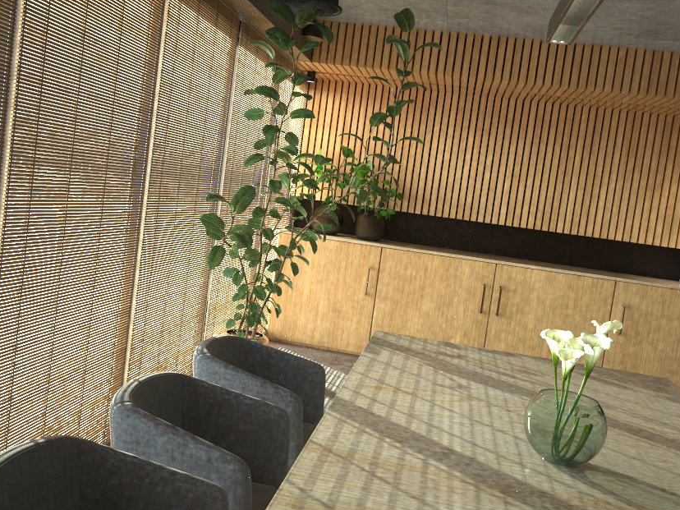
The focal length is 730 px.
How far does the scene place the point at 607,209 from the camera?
26.9ft

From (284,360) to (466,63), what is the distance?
4278mm

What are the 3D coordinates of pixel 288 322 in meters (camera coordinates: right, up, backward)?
(-0.58, -0.76, -8.23)

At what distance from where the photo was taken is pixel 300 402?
3.47 meters

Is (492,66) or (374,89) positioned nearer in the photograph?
(492,66)

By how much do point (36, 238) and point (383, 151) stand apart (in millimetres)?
5628

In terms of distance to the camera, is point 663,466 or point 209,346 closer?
point 663,466

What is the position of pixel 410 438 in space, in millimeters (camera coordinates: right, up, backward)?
(264, -690, -2766)

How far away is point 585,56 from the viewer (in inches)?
277

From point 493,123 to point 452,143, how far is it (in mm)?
531

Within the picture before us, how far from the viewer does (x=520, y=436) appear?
297cm

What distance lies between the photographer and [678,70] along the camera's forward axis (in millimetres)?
6957

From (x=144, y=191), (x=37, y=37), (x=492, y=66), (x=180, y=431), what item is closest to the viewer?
(x=180, y=431)

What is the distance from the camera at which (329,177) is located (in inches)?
332

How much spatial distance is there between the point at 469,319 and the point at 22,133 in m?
5.67

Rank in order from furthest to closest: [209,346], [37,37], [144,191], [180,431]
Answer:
[144,191] > [209,346] > [37,37] > [180,431]

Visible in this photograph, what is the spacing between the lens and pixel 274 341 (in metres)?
8.28

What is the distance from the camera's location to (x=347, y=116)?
8.57 meters

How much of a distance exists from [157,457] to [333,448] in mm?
657

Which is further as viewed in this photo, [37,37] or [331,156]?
[331,156]

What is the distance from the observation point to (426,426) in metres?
2.93

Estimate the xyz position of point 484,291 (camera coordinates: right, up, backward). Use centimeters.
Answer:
(153, -38, -777)

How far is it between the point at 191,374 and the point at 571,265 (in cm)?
474
